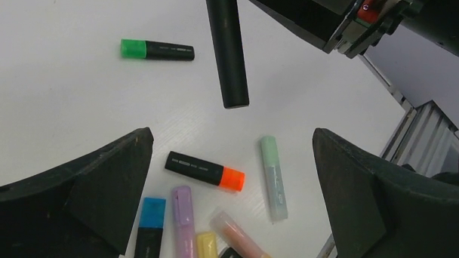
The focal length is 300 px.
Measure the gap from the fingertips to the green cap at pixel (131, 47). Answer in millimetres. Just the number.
307
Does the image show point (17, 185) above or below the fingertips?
below
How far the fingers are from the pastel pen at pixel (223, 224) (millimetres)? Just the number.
254
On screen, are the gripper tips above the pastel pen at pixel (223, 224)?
yes
